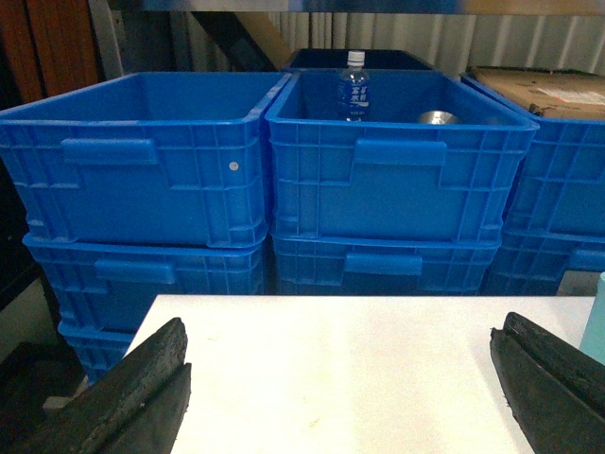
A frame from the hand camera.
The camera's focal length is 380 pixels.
What is the depth value of pixel (56, 167)? Round it.
Answer:
44 centimeters
How far into the scene is the stacked blue crates at pixel (392, 180), counting from the camera? Round it.
Answer:
47 centimeters
Report the point-to-point distance between pixel (353, 404) and the stacked blue crates at pixel (392, 180). Round it.
Answer:
26 centimeters
What's the camera depth reading for pixel (587, 148)? Round it.
Answer:
47 centimeters
Find the depth of pixel (130, 218). Round it.
Answer:
47 centimeters
Which is farther out, pixel (402, 218) or pixel (353, 404)?
Answer:
pixel (402, 218)
Pixel (322, 141) closer than 110 centimeters to the lens?
Answer:
yes
Please give distance of pixel (205, 360) from pixel (587, 148). Round it.
Answer:
52 centimeters
